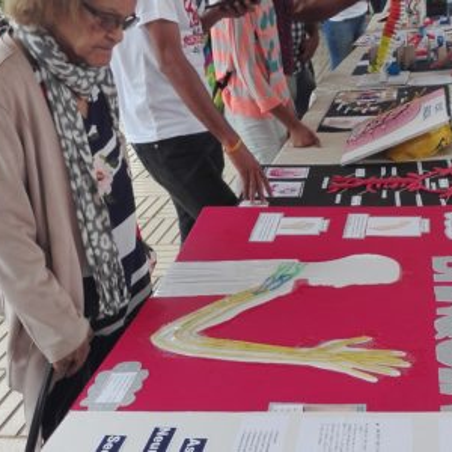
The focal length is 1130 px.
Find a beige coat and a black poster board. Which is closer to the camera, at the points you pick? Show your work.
Beige coat: pixel (24, 216), depth ≈ 239.3 cm
Black poster board: pixel (401, 183), depth ≈ 317.4 cm
Depths: 239.3 < 317.4
Closer: beige coat
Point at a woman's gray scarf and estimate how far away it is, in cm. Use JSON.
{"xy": [80, 155], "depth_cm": 250.1}
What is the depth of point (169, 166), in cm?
337.1
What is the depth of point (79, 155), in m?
2.498
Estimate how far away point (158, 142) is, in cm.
332.6
